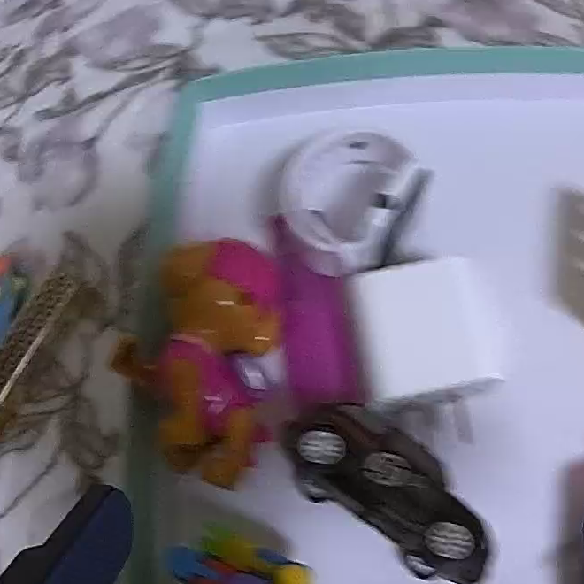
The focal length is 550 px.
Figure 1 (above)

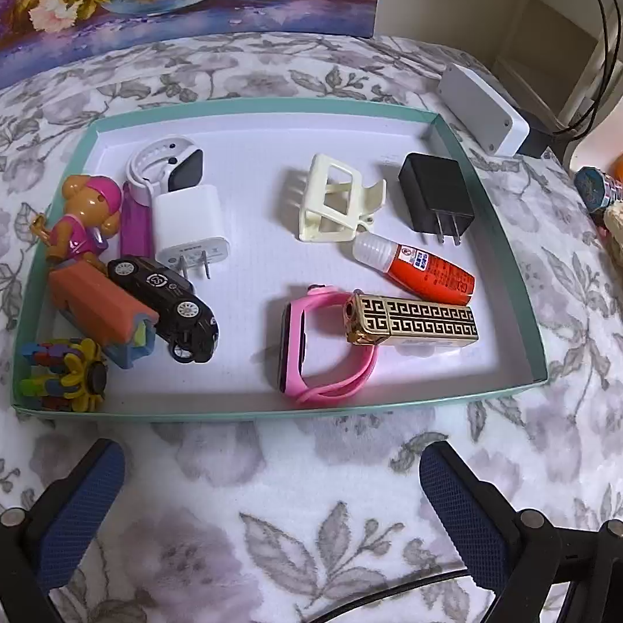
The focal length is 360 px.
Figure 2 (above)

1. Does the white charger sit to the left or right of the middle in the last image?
Left
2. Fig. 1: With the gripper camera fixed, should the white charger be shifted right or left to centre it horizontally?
Left
